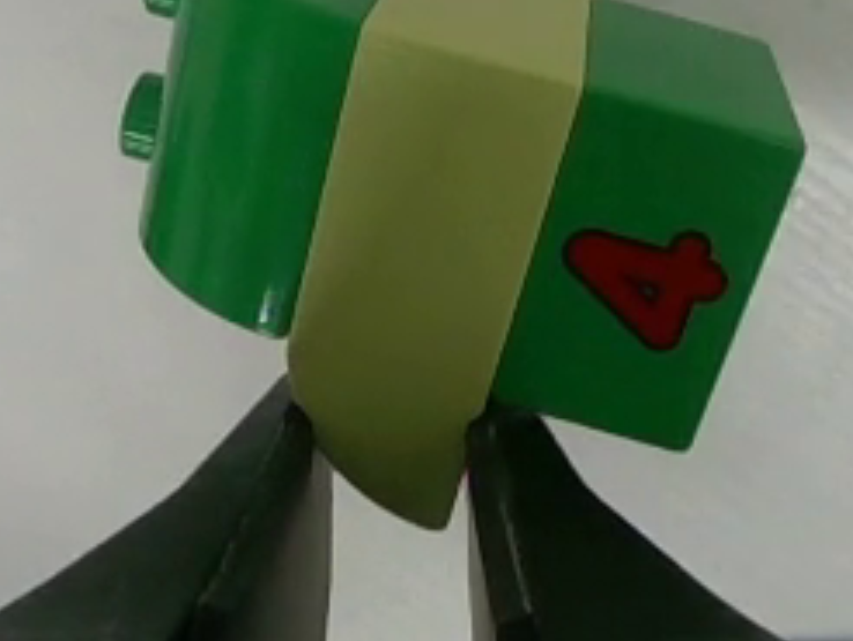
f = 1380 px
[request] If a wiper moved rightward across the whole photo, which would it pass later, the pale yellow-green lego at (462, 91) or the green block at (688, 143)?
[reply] the green block
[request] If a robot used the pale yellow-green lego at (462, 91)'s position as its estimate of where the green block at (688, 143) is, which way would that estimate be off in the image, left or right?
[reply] left
